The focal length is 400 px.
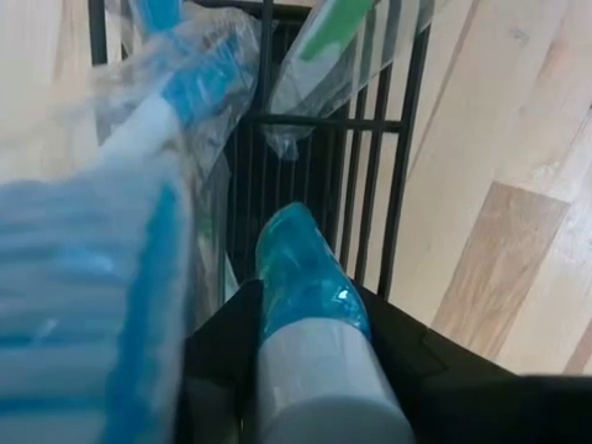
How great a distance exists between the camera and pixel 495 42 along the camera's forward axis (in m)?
0.19

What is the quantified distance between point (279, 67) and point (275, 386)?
0.477 feet

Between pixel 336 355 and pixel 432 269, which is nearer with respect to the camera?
pixel 336 355

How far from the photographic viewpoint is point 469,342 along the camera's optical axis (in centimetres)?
23.4

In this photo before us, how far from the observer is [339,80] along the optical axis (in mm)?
175

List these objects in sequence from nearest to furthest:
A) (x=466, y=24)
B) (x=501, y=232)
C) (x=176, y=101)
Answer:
1. (x=176, y=101)
2. (x=466, y=24)
3. (x=501, y=232)

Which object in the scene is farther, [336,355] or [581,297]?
[581,297]

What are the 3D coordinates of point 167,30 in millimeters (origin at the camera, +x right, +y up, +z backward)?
(-55, 81, -165)

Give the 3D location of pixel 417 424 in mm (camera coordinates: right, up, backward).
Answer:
(18, -31, -61)

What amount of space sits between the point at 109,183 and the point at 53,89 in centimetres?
4.8

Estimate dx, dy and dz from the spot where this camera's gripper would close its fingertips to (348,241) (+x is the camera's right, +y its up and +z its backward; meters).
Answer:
(0.025, 0.010, -0.098)

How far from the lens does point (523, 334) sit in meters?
0.24

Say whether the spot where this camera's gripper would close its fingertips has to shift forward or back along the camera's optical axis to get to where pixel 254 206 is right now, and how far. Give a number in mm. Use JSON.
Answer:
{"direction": "forward", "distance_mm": 79}

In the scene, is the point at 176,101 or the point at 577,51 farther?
the point at 577,51

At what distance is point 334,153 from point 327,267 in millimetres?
111

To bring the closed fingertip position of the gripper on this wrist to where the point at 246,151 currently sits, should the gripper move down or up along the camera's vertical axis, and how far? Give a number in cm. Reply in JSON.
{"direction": "up", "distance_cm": 5.2}

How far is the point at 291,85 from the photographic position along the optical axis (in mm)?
172

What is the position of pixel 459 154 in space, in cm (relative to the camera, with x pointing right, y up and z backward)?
(8.0, 3.3, -20.4)

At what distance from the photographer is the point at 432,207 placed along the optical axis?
8.24 inches

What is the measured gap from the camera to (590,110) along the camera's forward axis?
20.6 cm

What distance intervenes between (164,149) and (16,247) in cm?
8.0

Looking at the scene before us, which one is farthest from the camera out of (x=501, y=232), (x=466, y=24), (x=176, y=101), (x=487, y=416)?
(x=501, y=232)

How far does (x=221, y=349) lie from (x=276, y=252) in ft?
0.12

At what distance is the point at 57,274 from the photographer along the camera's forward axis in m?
0.17

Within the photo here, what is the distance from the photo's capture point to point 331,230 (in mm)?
204

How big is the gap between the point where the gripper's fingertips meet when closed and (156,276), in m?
0.09

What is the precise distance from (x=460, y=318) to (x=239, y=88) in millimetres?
171
